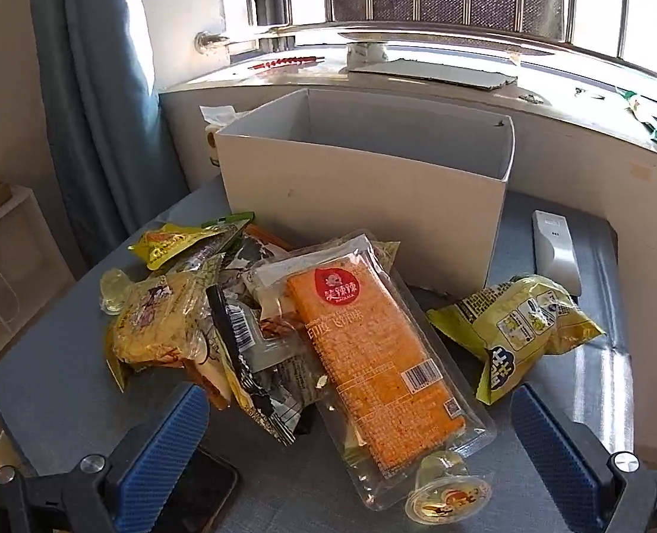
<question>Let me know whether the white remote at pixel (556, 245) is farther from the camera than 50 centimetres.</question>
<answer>no</answer>
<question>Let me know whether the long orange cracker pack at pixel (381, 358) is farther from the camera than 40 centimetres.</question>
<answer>no</answer>
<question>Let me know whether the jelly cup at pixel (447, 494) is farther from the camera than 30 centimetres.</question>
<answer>no</answer>
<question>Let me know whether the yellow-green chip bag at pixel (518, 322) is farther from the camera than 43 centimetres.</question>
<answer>no</answer>
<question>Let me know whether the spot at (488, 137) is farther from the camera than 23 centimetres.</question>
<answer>yes</answer>
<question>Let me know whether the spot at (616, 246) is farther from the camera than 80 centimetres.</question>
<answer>no</answer>
